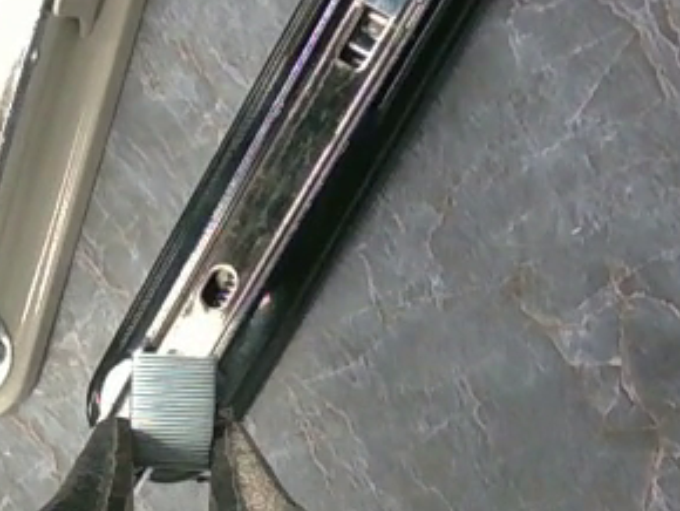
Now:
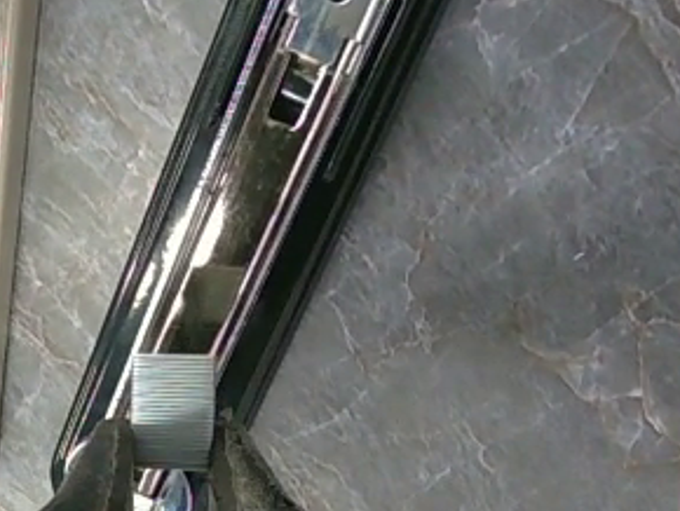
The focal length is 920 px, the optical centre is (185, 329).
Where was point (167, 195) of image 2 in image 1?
[239, 132]
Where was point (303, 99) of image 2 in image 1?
[367, 51]
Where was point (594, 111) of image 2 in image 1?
[598, 105]
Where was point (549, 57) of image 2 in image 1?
[566, 56]
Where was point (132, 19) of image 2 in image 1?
out of view
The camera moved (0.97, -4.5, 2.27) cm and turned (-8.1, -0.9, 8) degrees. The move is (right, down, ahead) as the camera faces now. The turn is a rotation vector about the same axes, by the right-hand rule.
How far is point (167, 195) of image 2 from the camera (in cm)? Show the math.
Same point in image 1: (239, 132)
Lens distortion: small
With the camera's turn undone = (239, 132) rotated by (8.1, 0.9, -8) degrees = (218, -16)
Parallax in y = -16 - 195 = -211 px
Pixels from centre = -16 - 329 = -345 px
Depth = (focal length * move down - pixels from centre * move ahead) / parallax = (920 * (-4.5) - (-345) * 2.27) / (-211) = (-4140 - (-783.15)) / (-211) = -3356.85 / (-211) = 15.9 cm
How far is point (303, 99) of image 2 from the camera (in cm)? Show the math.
Same point in image 1: (367, 51)
Lens distortion: small
With the camera's turn undone = (367, 51) rotated by (8.1, 0.9, -8) degrees = (341, -125)
Parallax in y = -125 - 99 = -224 px
Pixels from centre = -125 - 329 = -454 px
Depth = (focal length * move down - pixels from centre * move ahead) / parallax = (920 * (-4.5) - (-454) * 2.27) / (-224) = (-4140 - (-1030.58)) / (-224) = -3109.42 / (-224) = 13.9 cm
